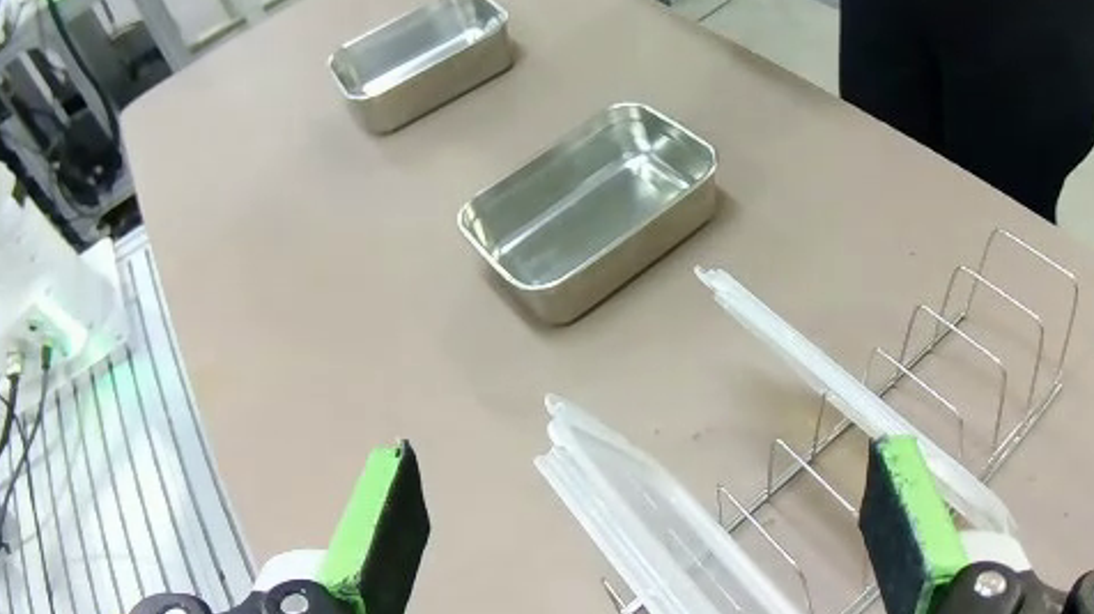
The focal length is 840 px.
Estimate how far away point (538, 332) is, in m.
0.598
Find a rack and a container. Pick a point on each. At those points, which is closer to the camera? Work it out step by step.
Rack: pixel (977, 405), depth ≈ 43.8 cm
Container: pixel (598, 205), depth ≈ 67.2 cm
Depths: 43.8 < 67.2
Closer to the camera: rack
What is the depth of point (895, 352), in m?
0.485
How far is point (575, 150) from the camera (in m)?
0.687
